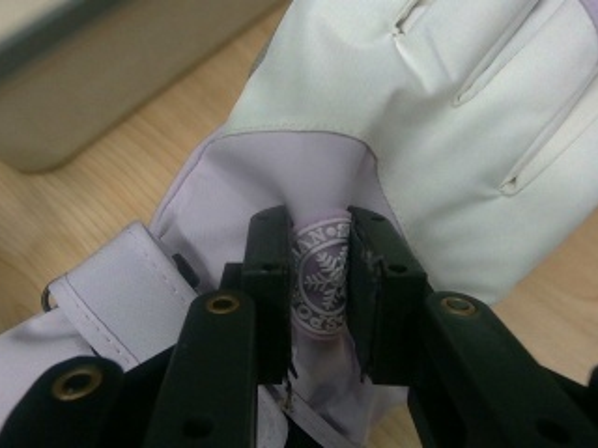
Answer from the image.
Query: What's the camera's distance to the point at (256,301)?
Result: 3.0 inches
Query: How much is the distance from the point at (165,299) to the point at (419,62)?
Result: 3.3 inches
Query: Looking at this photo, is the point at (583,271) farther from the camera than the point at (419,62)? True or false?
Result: true
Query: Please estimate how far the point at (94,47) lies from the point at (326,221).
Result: 6.4 inches
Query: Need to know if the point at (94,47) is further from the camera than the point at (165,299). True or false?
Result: true
